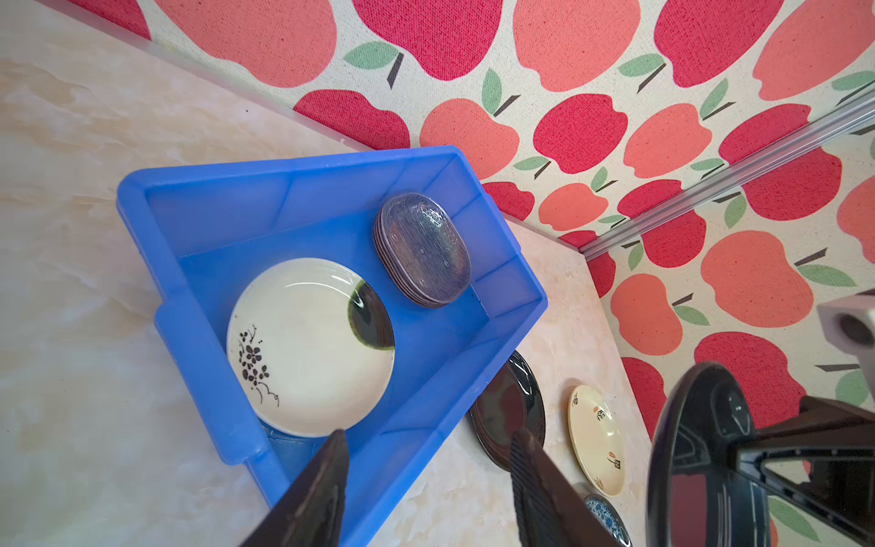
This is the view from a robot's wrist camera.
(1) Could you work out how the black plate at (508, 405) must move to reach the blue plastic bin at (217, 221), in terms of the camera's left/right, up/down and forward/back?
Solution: Left by 27.6 cm, up by 21.0 cm, back by 17.3 cm.
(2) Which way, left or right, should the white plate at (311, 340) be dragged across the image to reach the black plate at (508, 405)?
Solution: Right.
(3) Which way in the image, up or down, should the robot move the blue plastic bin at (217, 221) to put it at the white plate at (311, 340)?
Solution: Down.
